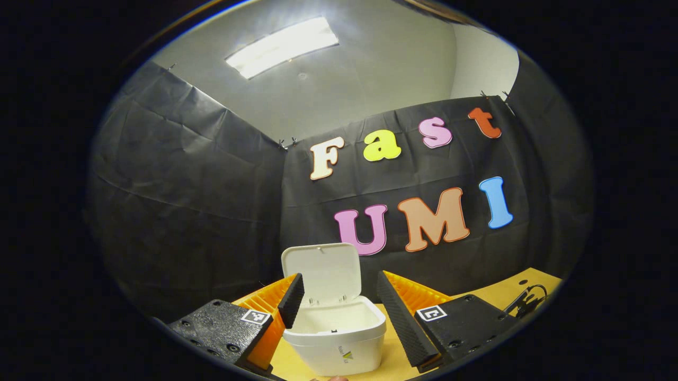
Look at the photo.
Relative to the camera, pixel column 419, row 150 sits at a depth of 0.838 m.
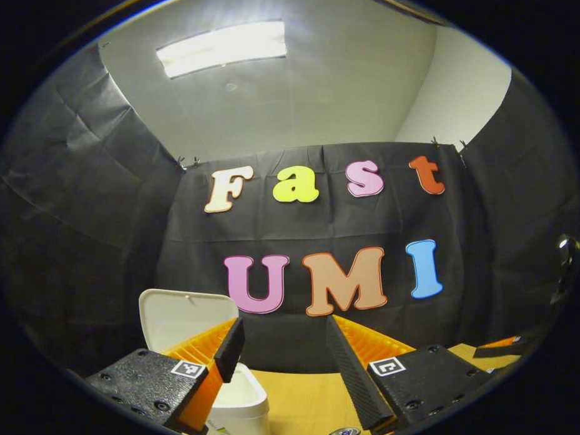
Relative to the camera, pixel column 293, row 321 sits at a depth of 0.704 m.
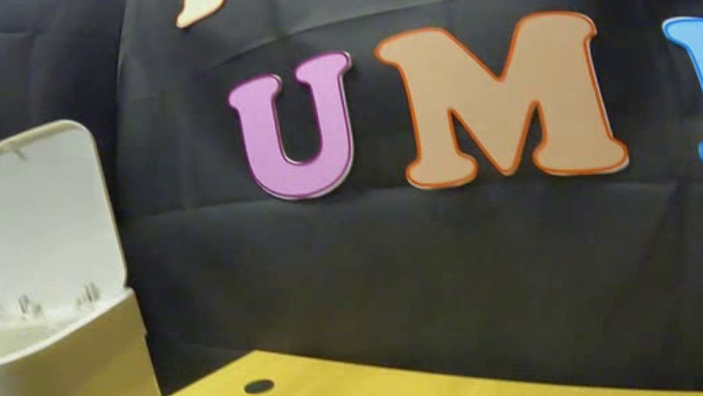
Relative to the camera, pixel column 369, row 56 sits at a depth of 0.821 m.
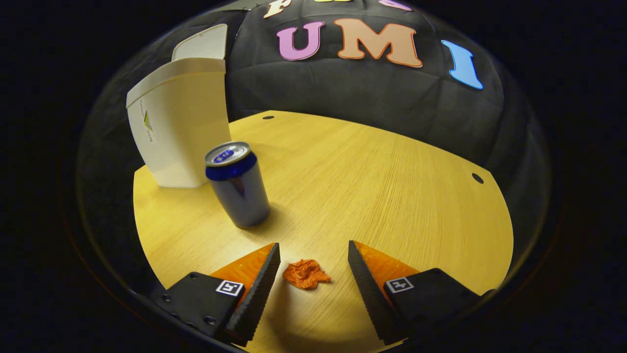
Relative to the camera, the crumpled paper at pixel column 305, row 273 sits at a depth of 0.146 m.
